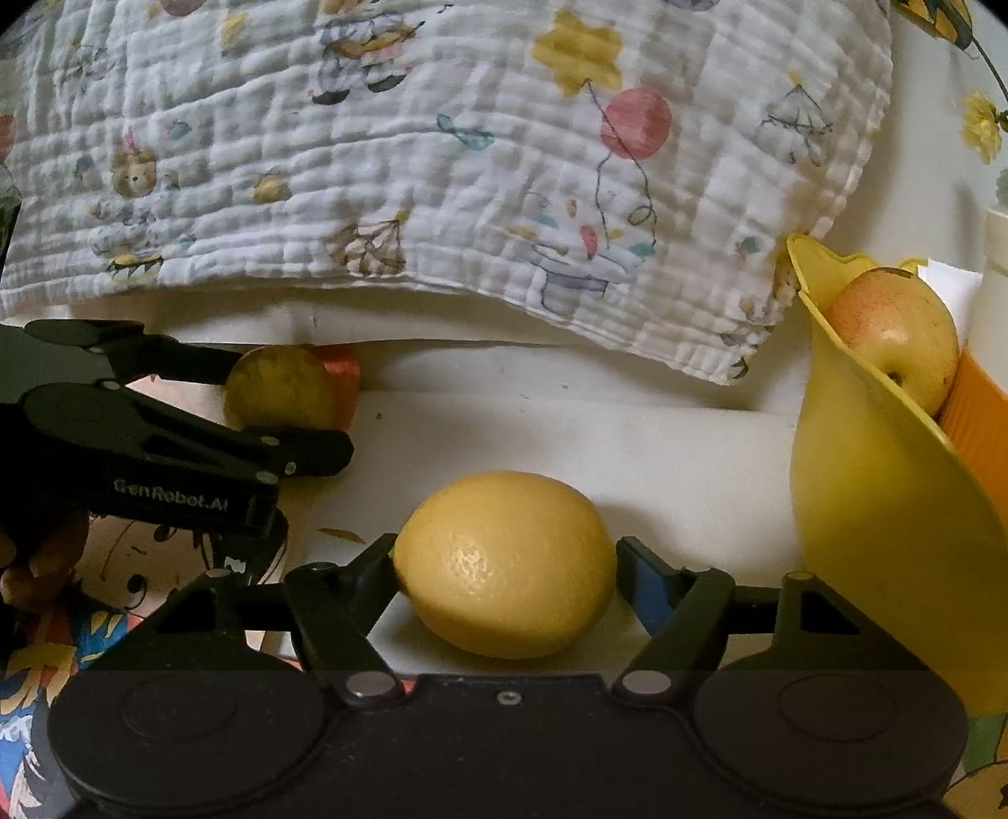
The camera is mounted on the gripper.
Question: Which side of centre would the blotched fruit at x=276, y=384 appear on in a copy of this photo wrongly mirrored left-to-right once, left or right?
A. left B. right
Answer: B

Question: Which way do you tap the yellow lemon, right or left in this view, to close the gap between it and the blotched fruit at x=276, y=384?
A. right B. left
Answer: B

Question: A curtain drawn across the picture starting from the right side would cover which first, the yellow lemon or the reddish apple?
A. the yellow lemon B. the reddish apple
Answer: B

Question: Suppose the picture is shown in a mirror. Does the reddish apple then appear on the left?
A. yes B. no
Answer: A

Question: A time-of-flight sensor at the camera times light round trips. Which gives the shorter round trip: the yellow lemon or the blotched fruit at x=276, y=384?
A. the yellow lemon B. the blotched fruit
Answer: A

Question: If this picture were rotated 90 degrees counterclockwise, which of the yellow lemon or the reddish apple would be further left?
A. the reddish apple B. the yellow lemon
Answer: A

